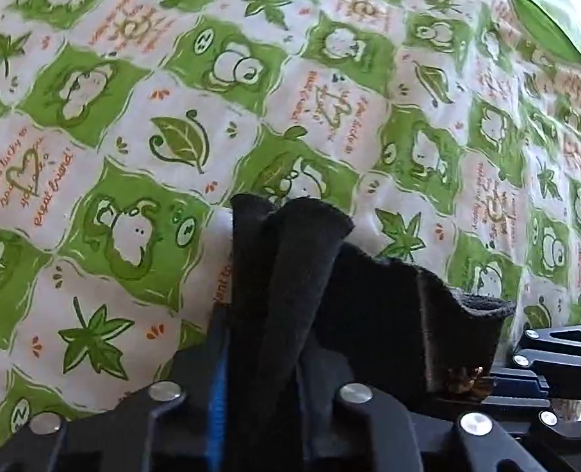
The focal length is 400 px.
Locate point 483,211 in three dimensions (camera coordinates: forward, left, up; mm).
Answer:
(172, -92, 11)

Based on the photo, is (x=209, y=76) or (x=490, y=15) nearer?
(x=209, y=76)

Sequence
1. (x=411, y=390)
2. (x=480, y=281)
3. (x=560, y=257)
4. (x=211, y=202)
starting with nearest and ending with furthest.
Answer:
(x=411, y=390)
(x=211, y=202)
(x=480, y=281)
(x=560, y=257)

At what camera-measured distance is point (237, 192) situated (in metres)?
0.141

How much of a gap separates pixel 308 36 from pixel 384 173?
0.251 ft

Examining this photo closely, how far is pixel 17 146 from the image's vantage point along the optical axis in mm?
122

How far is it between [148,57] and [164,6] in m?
0.033

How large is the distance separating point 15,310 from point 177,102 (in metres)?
0.099

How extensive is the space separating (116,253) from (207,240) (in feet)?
0.104

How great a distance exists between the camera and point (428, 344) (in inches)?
4.58

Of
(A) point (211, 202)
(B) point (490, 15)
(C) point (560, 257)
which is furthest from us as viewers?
(B) point (490, 15)

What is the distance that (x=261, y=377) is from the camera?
0.301ft

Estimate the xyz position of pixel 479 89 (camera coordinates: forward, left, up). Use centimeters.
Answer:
(19.3, -10.8, 8.0)

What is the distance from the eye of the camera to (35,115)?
12.6cm

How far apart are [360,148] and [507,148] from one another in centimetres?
9.6

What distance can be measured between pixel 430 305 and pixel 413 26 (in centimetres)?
16.0

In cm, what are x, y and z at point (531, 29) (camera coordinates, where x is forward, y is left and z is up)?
(23.9, -19.5, 15.8)

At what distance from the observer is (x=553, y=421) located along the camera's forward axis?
4.04 inches

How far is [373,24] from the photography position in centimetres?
18.7

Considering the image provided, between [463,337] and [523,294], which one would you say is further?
[523,294]

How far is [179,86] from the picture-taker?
0.145 metres

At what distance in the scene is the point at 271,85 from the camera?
0.514ft

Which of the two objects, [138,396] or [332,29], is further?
[332,29]
